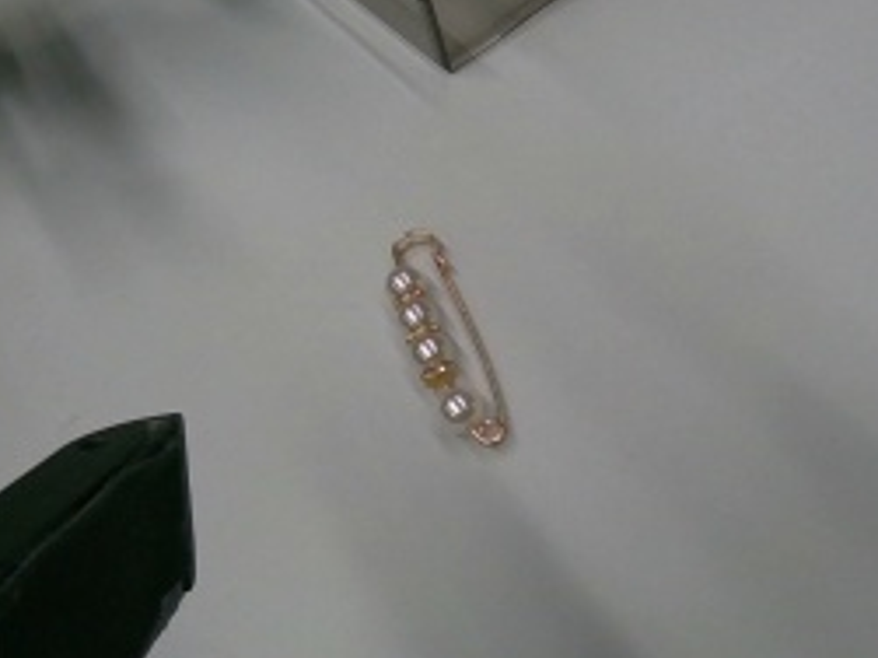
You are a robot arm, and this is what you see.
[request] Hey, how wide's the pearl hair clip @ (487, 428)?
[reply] Maybe 1.9 cm.
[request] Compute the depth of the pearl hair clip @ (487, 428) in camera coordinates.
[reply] That's 19.6 cm.
